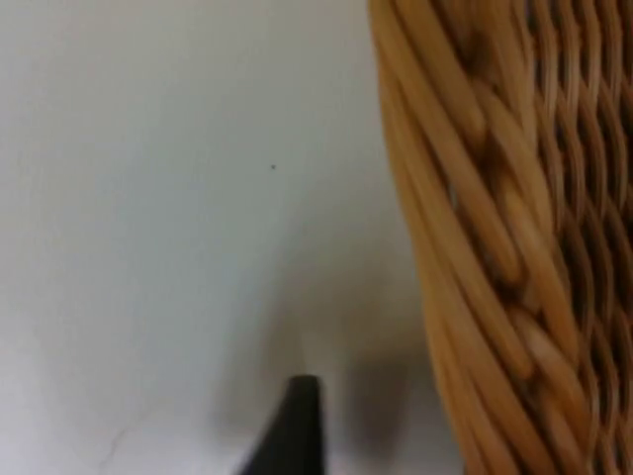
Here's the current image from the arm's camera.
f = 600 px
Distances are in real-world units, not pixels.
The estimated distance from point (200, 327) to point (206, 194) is 26 mm.
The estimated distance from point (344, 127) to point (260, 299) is 40 mm.
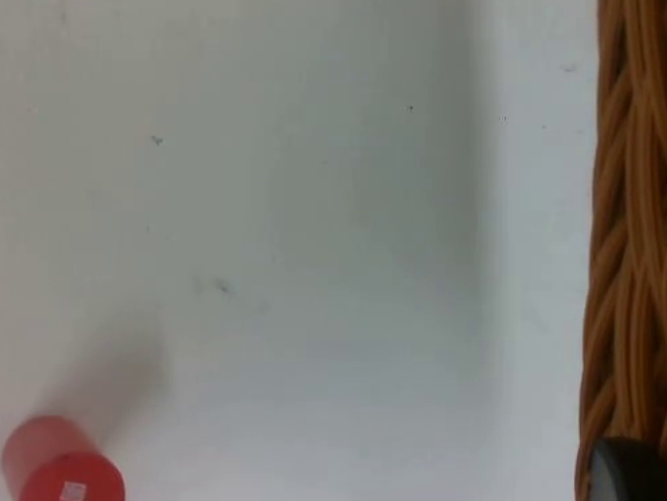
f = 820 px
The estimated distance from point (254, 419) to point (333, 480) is 44 mm.
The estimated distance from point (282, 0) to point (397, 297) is 129 mm.
